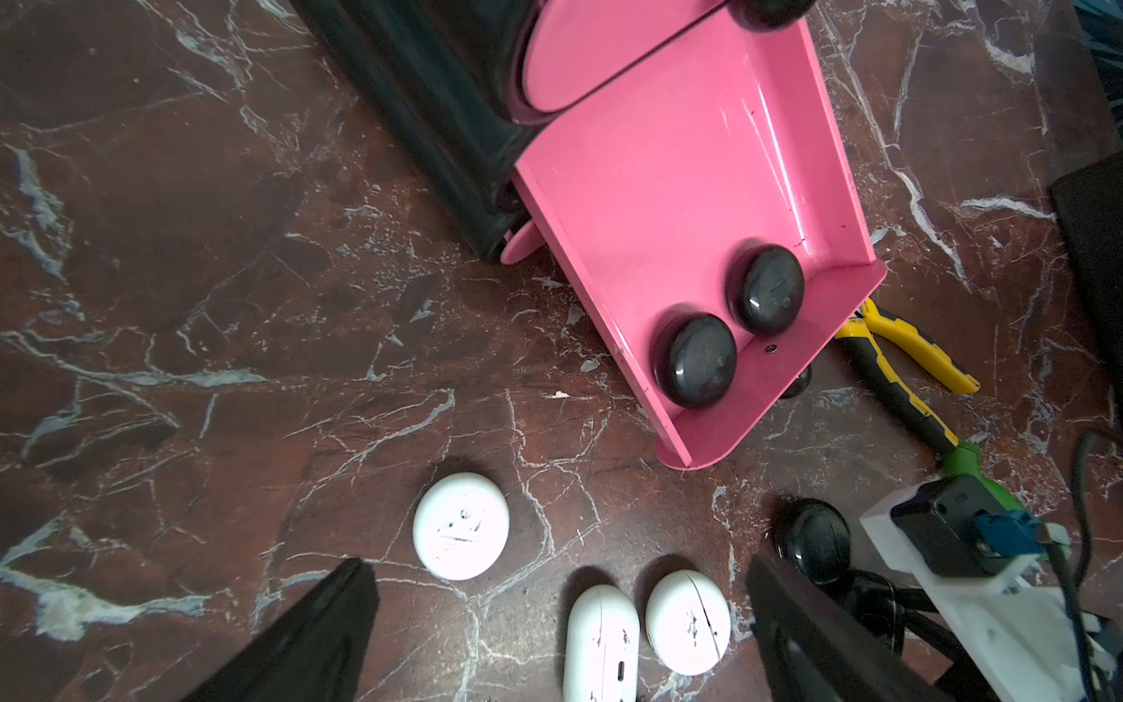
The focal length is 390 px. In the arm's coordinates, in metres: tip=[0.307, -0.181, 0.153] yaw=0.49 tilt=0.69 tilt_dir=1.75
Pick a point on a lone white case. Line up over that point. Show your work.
Lone white case: pixel (461, 525)
Going straight down, the gripper lands at: (504, 491)
Offset right in the picture ~ -0.023 m
Offset up in the picture ~ -0.013 m
Picture right, in the arm's axes = (cos(yaw), sin(yaw)) = (cos(0.49), sin(0.49)) = (0.882, 0.471)
Picture up, in the arm's axes = (-sin(yaw), cos(yaw)) = (-0.471, 0.882)
Move = offset right * picture right + offset up * picture up = -0.023 * (0.882, 0.471) + (-0.013) * (-0.471, 0.882) = (-0.014, -0.022) m
Goal = tip + move = (0.307, -0.181) + (-0.014, -0.022) = (0.293, -0.203) m
Length of the move = sqrt((-0.014)**2 + (-0.022)**2) = 0.026 m
Lined up before moving (within 0.02 m)? 0.026 >= 0.02, so no
